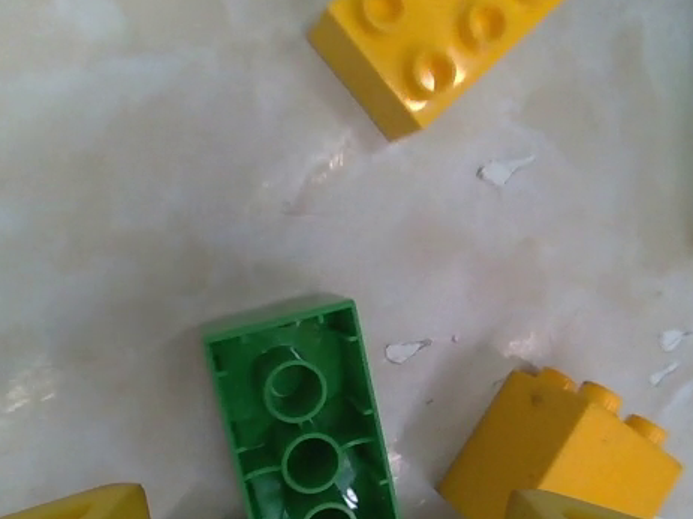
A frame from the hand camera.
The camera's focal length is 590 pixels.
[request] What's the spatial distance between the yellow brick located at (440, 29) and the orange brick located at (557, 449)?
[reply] 3.7in
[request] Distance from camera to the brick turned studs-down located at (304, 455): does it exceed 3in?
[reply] Yep
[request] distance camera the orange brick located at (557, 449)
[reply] 5.0in
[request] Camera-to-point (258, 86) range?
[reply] 5.4in
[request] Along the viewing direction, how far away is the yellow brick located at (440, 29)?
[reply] 5.0in
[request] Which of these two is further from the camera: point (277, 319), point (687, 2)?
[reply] Point (687, 2)
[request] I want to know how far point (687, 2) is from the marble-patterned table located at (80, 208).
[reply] 6.6in
